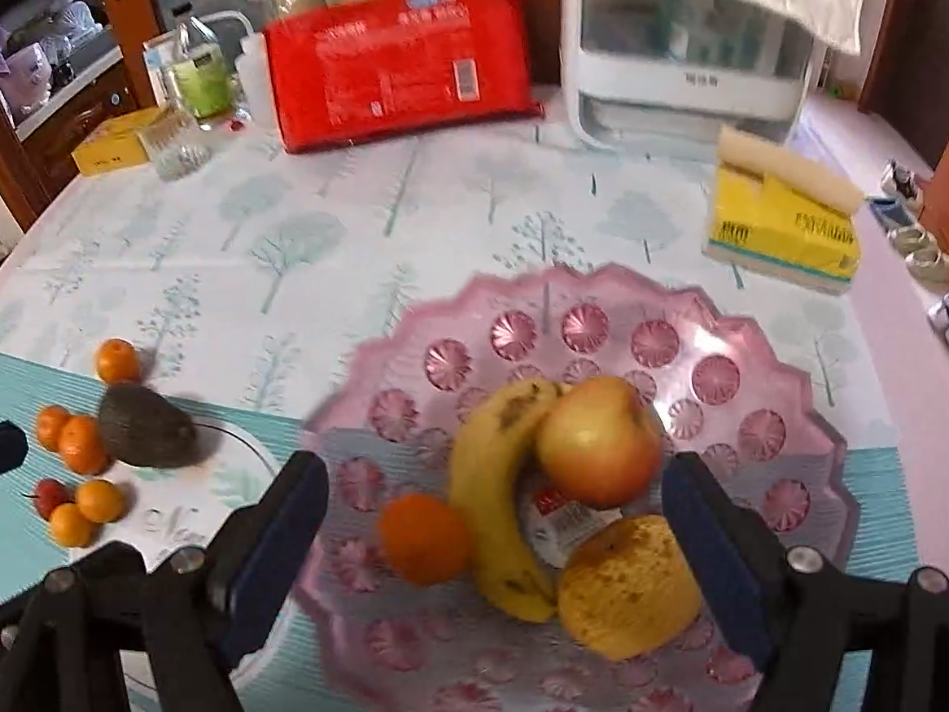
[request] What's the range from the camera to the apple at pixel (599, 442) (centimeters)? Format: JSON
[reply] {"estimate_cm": 22.7}
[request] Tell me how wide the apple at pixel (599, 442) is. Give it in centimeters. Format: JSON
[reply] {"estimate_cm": 6.2}
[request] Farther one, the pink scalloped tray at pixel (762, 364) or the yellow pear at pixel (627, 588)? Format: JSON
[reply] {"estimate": "pink scalloped tray"}
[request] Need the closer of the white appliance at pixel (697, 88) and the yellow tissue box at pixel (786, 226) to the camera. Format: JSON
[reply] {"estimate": "yellow tissue box"}
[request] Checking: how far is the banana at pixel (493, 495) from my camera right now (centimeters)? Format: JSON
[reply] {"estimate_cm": 23.9}
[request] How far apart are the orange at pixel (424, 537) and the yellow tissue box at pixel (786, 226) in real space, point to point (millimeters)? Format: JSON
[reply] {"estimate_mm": 344}
